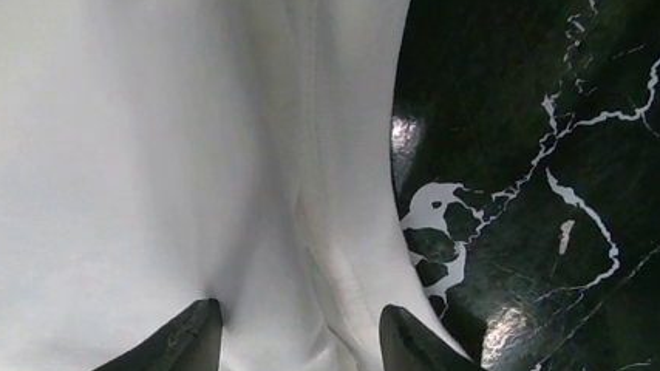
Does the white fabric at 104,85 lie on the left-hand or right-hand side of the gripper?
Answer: left
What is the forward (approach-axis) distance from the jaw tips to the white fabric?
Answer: about 2.2cm
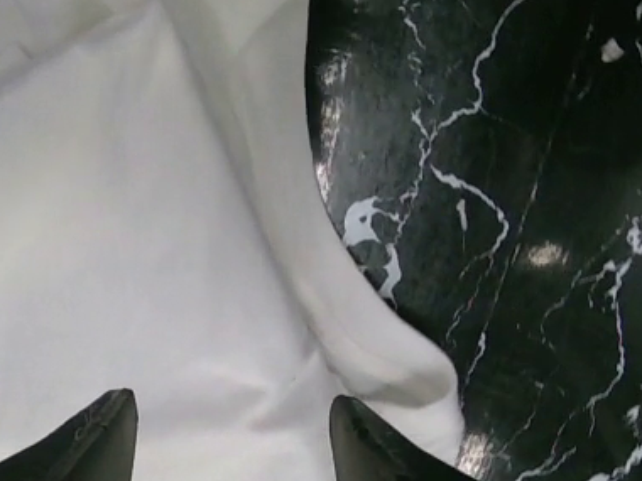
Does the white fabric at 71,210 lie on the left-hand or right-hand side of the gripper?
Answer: left
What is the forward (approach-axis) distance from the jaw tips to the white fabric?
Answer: about 7.5cm
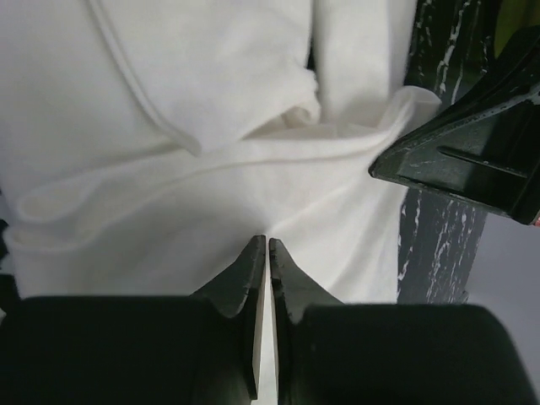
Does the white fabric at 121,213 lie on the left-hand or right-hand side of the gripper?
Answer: left
